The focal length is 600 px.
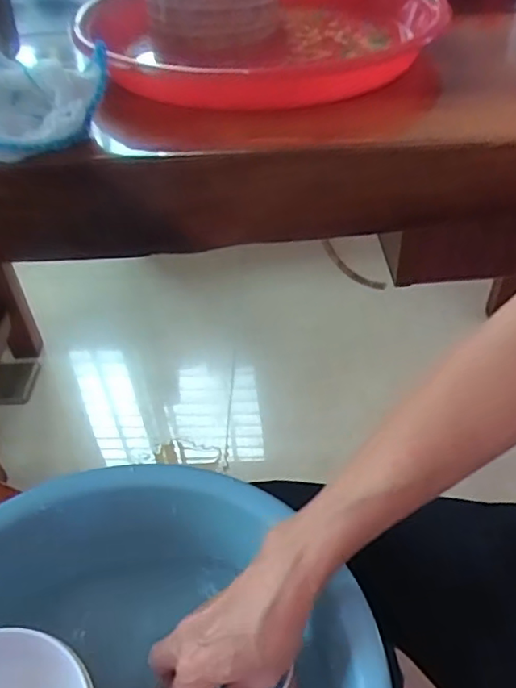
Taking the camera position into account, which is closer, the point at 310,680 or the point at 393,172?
the point at 310,680

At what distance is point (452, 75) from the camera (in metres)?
0.484

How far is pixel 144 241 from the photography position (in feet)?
1.442

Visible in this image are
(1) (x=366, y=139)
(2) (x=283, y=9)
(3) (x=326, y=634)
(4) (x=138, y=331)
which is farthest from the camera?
(4) (x=138, y=331)

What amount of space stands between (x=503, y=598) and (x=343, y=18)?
511 mm

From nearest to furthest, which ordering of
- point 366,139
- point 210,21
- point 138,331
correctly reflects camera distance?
point 366,139 < point 210,21 < point 138,331

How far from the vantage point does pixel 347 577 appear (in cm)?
36.4

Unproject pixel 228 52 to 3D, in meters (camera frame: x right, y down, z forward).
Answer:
(-0.024, -0.247, 0.550)

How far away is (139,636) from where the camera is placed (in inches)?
17.06

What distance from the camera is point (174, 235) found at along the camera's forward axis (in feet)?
1.422

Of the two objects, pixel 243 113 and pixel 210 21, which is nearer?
pixel 243 113

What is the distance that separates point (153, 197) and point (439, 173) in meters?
0.189

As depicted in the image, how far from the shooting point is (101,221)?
42.8cm

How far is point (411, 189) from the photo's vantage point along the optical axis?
1.357ft

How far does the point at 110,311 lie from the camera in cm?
136.7

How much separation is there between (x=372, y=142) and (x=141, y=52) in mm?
280

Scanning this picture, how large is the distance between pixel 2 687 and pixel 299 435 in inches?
35.52

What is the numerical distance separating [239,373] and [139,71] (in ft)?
3.153

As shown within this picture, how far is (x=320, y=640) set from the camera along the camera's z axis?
1.167 ft

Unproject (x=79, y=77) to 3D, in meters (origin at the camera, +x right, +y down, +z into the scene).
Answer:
(-0.116, -0.171, 0.418)

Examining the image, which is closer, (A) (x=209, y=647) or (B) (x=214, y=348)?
(A) (x=209, y=647)

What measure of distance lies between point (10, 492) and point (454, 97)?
0.516 m

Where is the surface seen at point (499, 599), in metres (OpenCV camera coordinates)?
(0.160, 0.169, 0.373)
